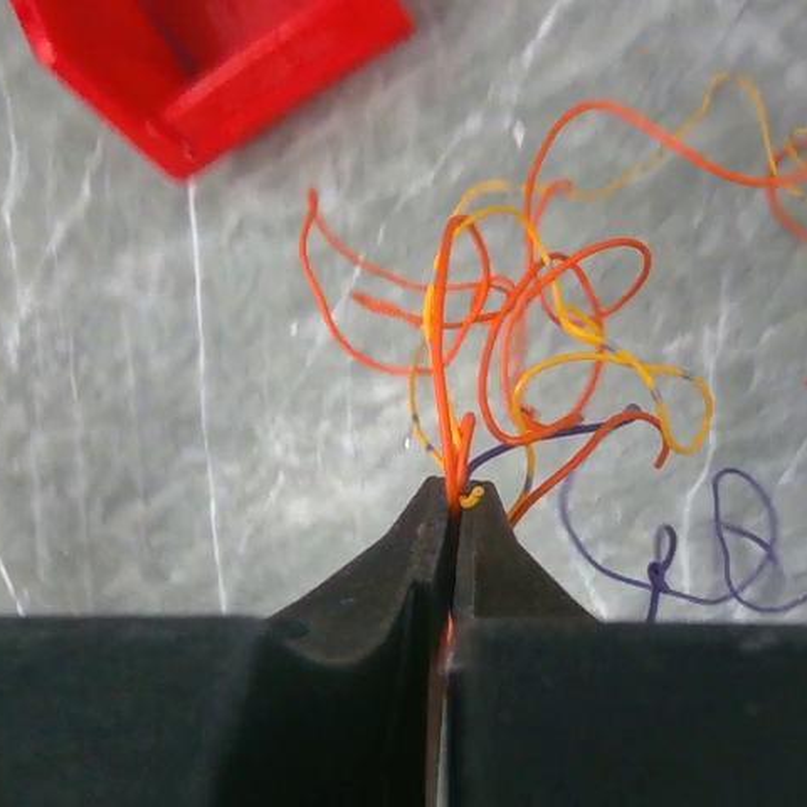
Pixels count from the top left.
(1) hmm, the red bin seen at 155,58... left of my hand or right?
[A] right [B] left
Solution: [B]
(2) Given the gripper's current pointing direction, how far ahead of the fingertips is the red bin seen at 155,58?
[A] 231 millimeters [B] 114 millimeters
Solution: [A]
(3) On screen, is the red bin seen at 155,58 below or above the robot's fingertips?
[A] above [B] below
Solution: [A]
